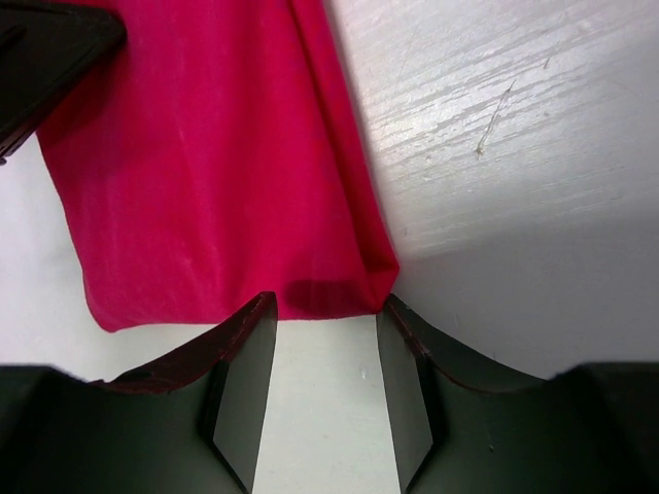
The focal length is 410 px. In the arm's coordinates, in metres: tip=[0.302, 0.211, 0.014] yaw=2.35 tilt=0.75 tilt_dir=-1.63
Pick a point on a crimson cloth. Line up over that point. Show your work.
Crimson cloth: at (204, 154)
Going straight down, the gripper lands at: (327, 300)
Gap right in the picture ≈ -0.057 m
Gap up in the picture ≈ 0.051 m
Picture right, in the arm's axes = (cos(yaw), sin(yaw)) = (cos(2.35), sin(2.35)) = (-0.703, 0.711)
Picture up, in the arm's axes = (-sin(yaw), cos(yaw)) = (-0.711, -0.703)
Move = gap right × picture right + gap up × picture up = -0.057 × (-0.703, 0.711) + 0.051 × (-0.711, -0.703) = (0.004, -0.076) m
Target = tip + move = (0.302, 0.211) + (0.004, -0.076) = (0.306, 0.135) m
Length of the move = √(0.004² + (-0.076)²) = 0.076 m
Lined up before moving (within 0.02 m)? 0.076 ≥ 0.02, so no
